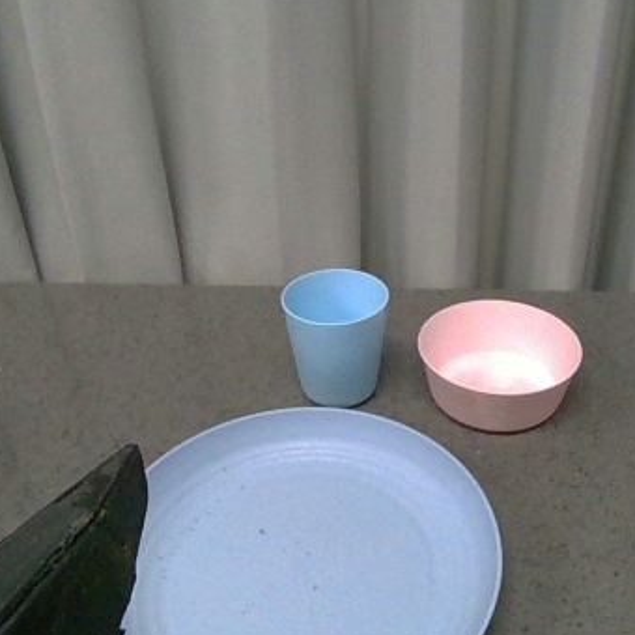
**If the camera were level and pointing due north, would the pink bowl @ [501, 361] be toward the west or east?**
East.

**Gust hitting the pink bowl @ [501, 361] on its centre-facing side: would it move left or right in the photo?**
Right.

